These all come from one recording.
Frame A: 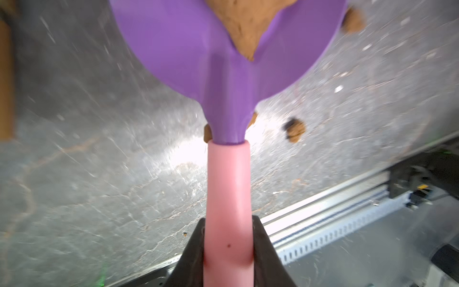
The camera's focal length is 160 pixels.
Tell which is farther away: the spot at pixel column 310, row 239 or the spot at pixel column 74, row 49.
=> The spot at pixel column 310, row 239
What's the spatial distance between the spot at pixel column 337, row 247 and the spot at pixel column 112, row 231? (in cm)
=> 39.9 centimetres
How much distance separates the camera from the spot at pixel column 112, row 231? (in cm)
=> 19.4 centimetres
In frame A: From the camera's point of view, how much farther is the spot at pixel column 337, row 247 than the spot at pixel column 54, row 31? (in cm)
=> 20.2 centimetres
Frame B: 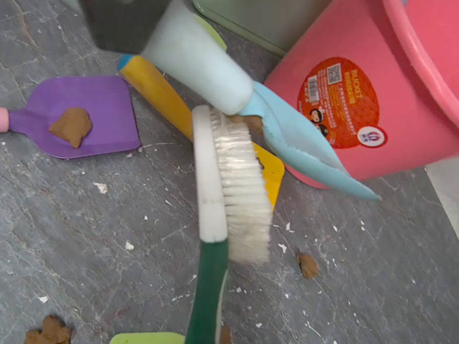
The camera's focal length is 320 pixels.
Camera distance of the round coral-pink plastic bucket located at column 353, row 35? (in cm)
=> 27.5 centimetres
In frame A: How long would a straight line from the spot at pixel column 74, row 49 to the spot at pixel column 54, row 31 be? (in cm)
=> 1.5 centimetres
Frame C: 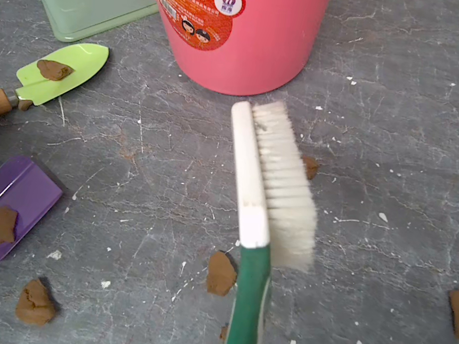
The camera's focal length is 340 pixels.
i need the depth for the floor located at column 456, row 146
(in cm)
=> 33.3 centimetres
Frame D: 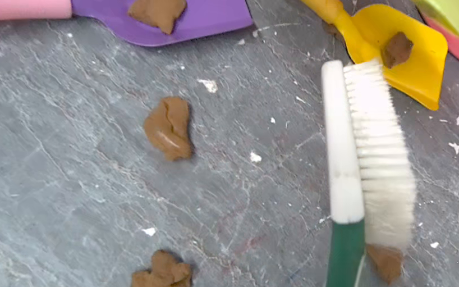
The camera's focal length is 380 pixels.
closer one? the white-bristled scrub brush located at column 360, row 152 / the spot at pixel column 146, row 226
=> The white-bristled scrub brush located at column 360, row 152
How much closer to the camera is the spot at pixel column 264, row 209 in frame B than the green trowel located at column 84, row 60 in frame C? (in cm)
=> 27.3 centimetres
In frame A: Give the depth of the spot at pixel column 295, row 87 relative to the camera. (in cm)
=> 19.1 centimetres
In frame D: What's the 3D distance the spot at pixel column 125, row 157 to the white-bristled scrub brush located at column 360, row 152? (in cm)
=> 15.1 centimetres
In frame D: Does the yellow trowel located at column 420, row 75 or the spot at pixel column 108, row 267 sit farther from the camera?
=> The yellow trowel located at column 420, row 75
